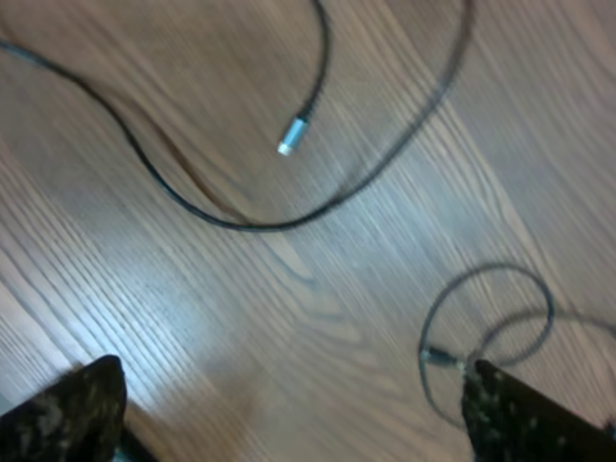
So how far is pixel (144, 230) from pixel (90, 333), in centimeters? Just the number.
9.7

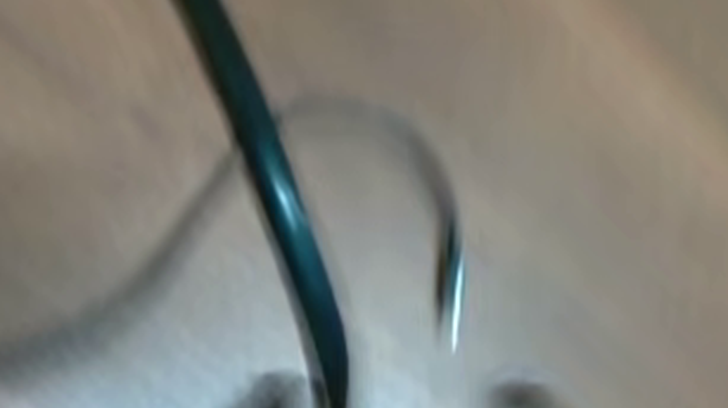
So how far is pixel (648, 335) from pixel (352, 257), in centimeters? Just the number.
18.9

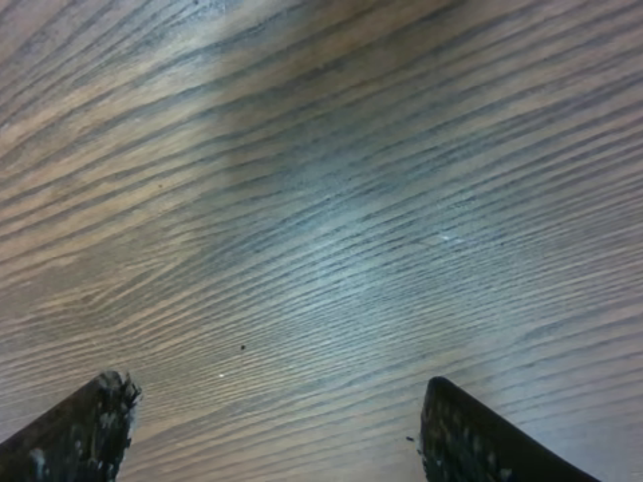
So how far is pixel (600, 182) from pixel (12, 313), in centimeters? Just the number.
24.7

